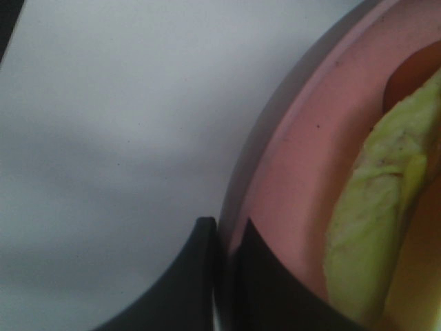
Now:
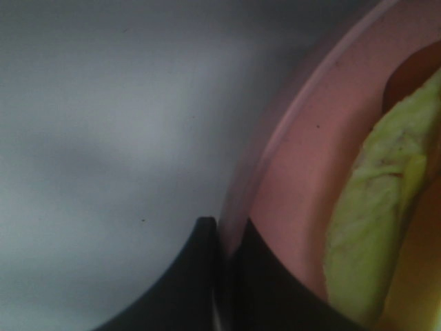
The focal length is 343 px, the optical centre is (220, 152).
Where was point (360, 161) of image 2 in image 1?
moved
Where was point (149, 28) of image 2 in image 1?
out of view
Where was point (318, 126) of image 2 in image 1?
moved
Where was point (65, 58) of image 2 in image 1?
out of view
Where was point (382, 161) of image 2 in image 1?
moved
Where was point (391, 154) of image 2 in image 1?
moved
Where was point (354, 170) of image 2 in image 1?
moved
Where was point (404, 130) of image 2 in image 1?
moved
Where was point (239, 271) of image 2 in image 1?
on the gripper
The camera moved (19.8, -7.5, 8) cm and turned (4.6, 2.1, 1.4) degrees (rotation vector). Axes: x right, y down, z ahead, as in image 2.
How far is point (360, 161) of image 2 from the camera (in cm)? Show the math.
Same point in image 1: it moved, so can't triangulate
Estimated depth ≈ 11.9 cm
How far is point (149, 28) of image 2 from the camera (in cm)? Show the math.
Same point in image 1: out of view, so can't triangulate
Estimated depth ≈ 18.8 cm
